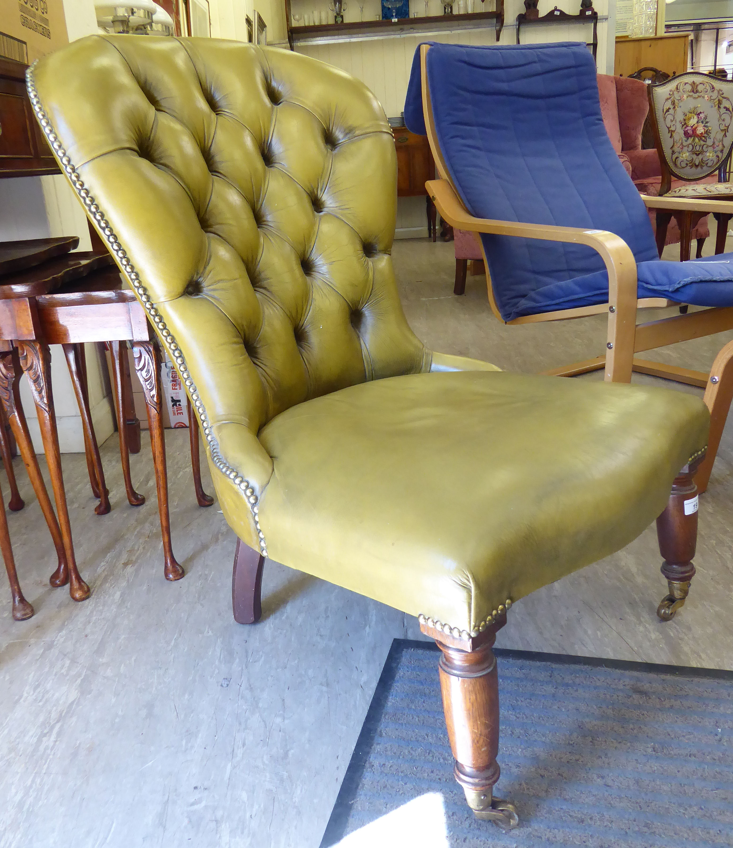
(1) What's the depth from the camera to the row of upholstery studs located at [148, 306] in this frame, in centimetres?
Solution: 130.9 centimetres
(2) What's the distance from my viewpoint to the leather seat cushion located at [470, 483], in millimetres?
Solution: 1135 millimetres
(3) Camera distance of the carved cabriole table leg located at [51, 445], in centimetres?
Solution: 155.8 centimetres
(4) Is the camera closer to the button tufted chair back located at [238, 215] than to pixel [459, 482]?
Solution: no
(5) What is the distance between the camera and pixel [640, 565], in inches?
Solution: 64.4 inches
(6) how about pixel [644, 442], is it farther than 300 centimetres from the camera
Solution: no
